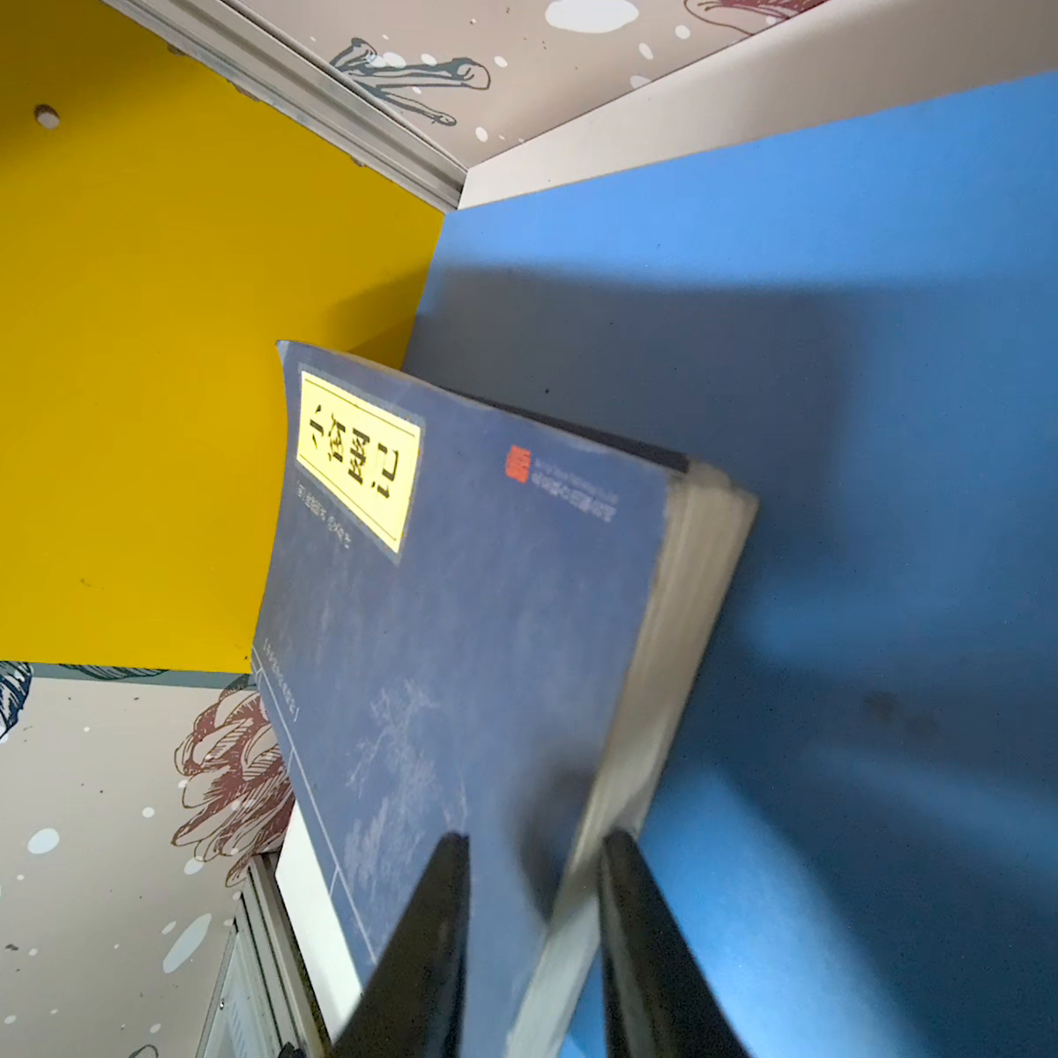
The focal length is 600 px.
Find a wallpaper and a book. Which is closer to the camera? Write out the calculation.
Wallpaper: at (486, 75), depth: about 46.5 cm
Book: at (503, 556), depth: about 11.7 cm
Depths: 11.7 < 46.5
Closer to the camera: book
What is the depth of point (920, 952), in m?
0.08
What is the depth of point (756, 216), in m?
0.13
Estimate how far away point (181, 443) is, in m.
0.22
